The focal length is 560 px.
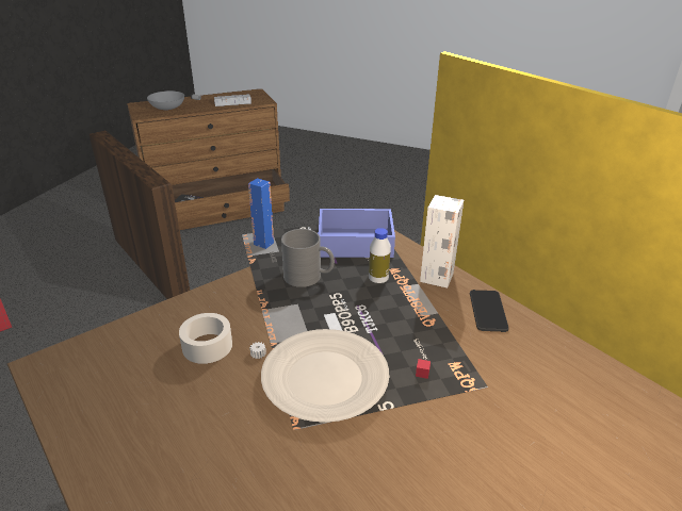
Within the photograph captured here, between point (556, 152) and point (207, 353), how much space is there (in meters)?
0.938

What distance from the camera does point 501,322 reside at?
1228 millimetres

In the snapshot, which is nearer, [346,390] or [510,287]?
[346,390]

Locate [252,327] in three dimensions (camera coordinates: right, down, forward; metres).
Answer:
(-0.194, 0.157, 1.218)

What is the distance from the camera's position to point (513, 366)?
1.124 m

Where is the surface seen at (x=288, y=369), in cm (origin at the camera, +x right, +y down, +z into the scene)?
(-10.4, 22.6, 110.2)

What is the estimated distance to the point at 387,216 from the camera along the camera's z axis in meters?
1.548

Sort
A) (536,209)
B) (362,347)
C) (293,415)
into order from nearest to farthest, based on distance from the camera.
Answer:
(293,415), (362,347), (536,209)

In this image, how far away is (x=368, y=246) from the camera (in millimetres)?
1434

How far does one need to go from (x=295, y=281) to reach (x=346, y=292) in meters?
0.125

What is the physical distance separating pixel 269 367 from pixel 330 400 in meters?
0.142

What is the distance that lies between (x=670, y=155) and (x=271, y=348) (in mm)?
916

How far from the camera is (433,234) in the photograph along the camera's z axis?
4.208ft

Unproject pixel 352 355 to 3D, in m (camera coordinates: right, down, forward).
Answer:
(0.023, 0.203, 1.137)

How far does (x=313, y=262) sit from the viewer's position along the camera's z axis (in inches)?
51.87

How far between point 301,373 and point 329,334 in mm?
114

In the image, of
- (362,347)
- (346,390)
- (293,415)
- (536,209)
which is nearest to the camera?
(293,415)

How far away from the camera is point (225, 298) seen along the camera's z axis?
1.303 meters

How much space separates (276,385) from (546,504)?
500mm

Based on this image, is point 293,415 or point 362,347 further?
point 362,347

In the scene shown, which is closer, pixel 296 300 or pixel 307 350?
pixel 307 350

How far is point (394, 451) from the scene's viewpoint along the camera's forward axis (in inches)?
37.43

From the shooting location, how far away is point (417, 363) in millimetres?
1128
